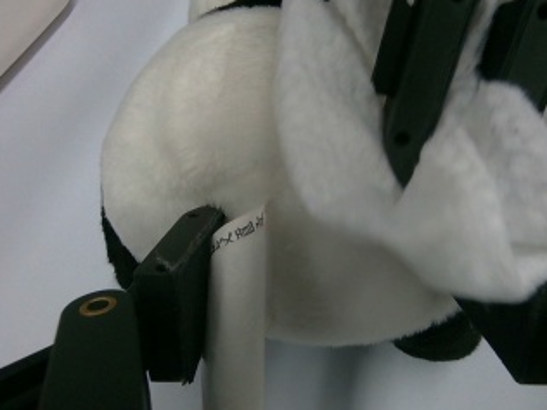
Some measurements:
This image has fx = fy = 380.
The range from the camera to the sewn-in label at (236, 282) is 78 millimetres.
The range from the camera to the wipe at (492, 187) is 63 millimetres.
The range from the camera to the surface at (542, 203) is 60 millimetres.
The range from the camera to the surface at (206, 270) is 80 millimetres.
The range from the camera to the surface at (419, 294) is 100 millimetres.
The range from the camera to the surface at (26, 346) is 196 millimetres.
